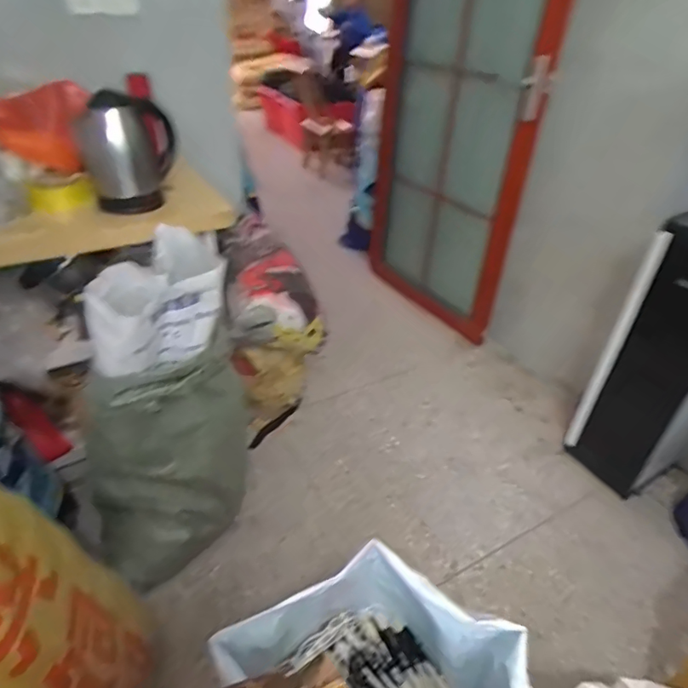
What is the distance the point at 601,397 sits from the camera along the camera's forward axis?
4.684 ft

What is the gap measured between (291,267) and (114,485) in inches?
31.28

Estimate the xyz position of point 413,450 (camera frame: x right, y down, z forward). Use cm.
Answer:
(23.2, 35.7, 161.0)

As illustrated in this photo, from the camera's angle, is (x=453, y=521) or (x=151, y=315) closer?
(x=151, y=315)

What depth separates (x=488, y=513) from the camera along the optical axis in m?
1.411

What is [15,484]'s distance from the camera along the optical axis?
0.941 m

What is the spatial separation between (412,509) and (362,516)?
6.08 inches

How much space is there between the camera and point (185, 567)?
124.6cm

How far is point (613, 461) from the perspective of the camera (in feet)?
4.741

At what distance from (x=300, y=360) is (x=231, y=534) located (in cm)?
62.5

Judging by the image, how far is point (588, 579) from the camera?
4.175ft

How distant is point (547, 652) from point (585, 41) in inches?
62.68

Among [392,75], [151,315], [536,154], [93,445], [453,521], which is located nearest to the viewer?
[151,315]

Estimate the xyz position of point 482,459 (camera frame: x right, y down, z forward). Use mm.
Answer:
(452, 377, 1575)

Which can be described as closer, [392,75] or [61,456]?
[61,456]

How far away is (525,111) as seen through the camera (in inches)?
60.27

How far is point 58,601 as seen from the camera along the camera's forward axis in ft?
2.417

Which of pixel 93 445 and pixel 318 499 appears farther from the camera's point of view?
pixel 318 499

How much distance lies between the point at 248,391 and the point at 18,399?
64.9cm

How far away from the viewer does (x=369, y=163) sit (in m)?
2.582

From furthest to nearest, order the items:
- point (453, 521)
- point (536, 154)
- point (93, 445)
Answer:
1. point (536, 154)
2. point (453, 521)
3. point (93, 445)

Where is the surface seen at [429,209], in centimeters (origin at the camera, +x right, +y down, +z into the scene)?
(38.7, -60.7, 218.2)

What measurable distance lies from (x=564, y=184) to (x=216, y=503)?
1421 mm
